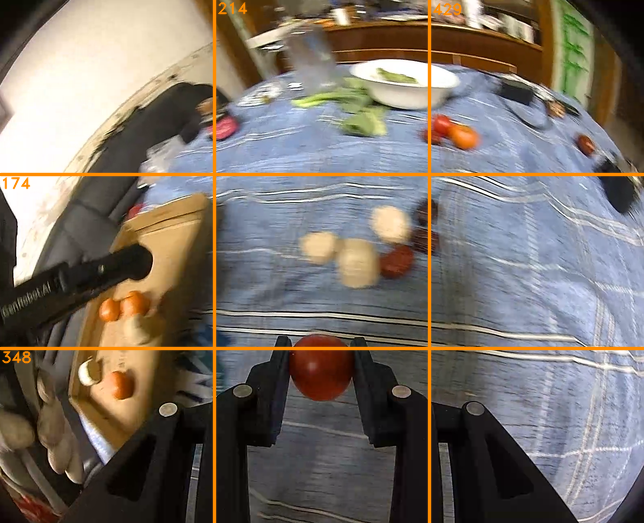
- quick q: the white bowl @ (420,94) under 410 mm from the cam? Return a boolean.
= true
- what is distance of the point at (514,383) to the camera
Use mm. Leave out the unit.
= 119
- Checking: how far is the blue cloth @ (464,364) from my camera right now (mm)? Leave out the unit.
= 141
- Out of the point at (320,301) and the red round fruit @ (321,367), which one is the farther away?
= point at (320,301)
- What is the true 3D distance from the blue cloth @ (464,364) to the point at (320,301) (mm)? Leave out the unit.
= 120
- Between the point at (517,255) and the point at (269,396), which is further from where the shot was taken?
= point at (517,255)
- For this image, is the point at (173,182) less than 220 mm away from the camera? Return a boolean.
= false
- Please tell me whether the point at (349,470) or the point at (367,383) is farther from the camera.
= point at (349,470)
